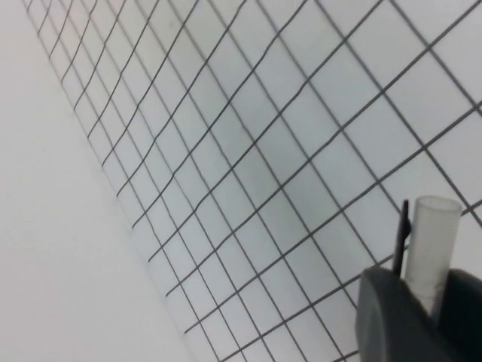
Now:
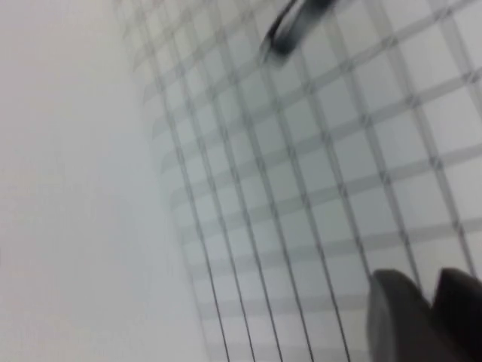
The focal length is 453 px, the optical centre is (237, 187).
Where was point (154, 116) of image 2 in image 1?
[153, 259]
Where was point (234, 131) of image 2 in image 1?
[230, 253]
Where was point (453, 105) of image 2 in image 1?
[414, 180]
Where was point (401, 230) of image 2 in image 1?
hidden
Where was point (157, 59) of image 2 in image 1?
[142, 207]
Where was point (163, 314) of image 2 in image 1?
out of view
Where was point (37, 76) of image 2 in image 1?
[34, 261]
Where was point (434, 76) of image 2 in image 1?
[387, 158]
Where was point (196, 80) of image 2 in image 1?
[182, 215]
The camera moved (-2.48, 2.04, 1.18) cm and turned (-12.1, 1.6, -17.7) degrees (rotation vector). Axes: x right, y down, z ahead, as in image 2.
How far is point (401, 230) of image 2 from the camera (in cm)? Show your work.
In image 1: hidden, so can't triangulate
Depth ≈ 35.4 cm
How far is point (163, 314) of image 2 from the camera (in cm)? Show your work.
In image 1: out of view, so can't triangulate
Depth ≈ 52.2 cm
